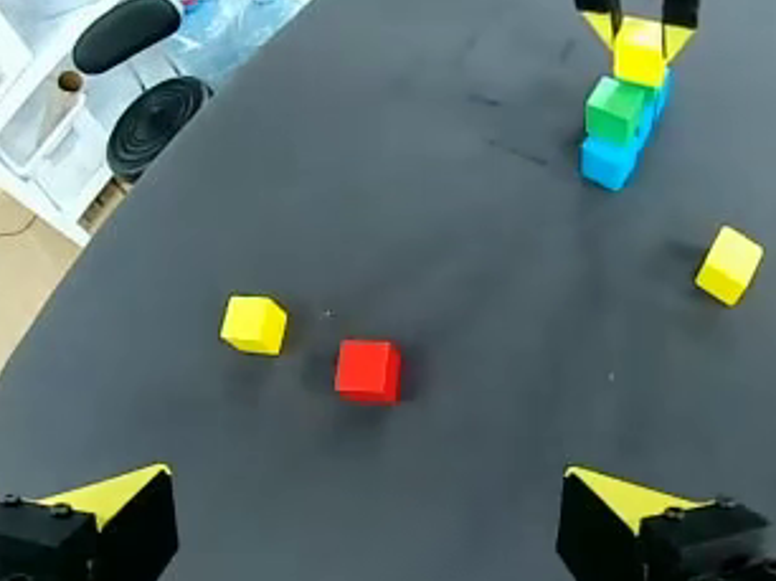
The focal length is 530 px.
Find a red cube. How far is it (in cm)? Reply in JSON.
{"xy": [371, 364], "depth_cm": 30.5}
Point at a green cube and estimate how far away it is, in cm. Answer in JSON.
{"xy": [620, 102], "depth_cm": 29.5}
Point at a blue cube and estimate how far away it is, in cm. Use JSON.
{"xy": [607, 166], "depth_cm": 32.1}
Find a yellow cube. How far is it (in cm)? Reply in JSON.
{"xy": [726, 275], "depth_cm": 25.8}
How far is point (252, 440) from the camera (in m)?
0.337
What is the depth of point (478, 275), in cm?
34.0
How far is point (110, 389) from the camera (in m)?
0.391
